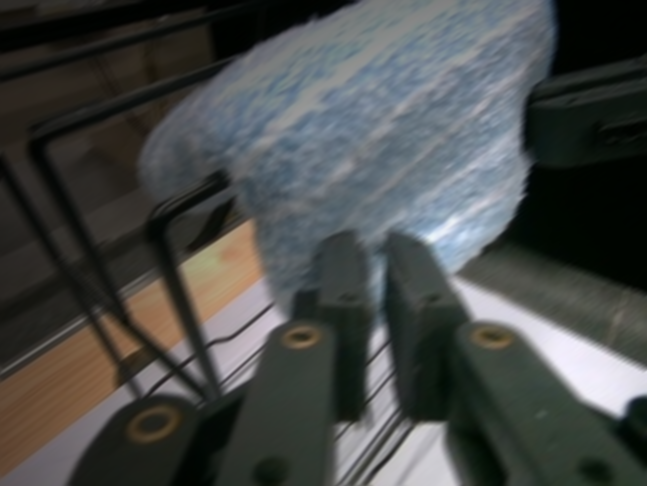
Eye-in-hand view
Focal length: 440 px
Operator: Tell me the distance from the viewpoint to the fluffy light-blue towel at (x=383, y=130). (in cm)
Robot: I'd estimate 11.8 centimetres.
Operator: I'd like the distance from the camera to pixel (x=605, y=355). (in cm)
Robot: The camera is 36.5 centimetres from pixel (x=605, y=355).
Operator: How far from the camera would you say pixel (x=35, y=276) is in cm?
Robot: Estimated at 130.1 centimetres.
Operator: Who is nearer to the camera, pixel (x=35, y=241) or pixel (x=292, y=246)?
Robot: Pixel (x=292, y=246) is closer.
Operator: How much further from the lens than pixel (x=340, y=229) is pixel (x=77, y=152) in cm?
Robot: Pixel (x=77, y=152) is farther by 172.5 centimetres.
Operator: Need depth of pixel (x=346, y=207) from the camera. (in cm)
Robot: Depth: 12.0 centimetres.
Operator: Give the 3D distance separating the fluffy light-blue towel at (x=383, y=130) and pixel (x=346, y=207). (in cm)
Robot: ~2.3 centimetres
